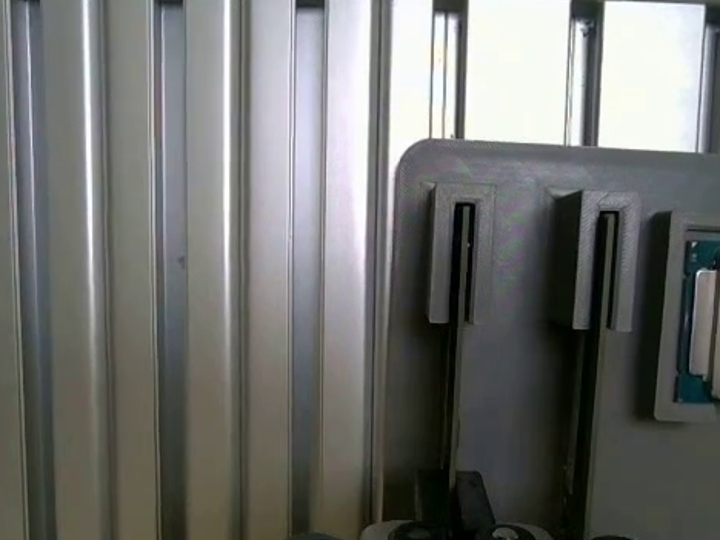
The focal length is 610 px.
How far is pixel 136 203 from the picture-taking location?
18.3cm

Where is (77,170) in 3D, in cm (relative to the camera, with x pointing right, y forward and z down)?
(-8.2, 18.3, -2.9)

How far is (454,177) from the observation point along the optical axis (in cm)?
17.1

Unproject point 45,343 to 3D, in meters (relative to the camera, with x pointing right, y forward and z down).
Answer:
(-0.094, 0.186, 0.022)

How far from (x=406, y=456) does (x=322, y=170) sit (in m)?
0.087

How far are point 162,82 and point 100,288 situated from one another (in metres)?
0.063

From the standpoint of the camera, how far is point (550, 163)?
0.169 metres

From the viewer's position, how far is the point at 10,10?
183mm

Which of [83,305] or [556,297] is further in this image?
[83,305]

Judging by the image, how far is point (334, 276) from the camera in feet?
0.590

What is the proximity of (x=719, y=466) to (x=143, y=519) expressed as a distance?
17.3 centimetres

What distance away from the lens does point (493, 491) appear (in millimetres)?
170

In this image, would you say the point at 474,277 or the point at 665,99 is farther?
the point at 665,99

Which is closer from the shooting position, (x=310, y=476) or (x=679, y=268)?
(x=679, y=268)

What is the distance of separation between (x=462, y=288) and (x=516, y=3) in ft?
0.292

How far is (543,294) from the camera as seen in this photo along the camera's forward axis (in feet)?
0.554

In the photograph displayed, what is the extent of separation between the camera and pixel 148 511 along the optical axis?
0.596 feet

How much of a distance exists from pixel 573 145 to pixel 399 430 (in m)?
0.098

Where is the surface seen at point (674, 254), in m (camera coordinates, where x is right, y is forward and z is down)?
(0.084, 0.157, -0.004)

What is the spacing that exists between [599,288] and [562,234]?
2.2 centimetres

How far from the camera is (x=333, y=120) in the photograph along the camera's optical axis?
0.180 meters
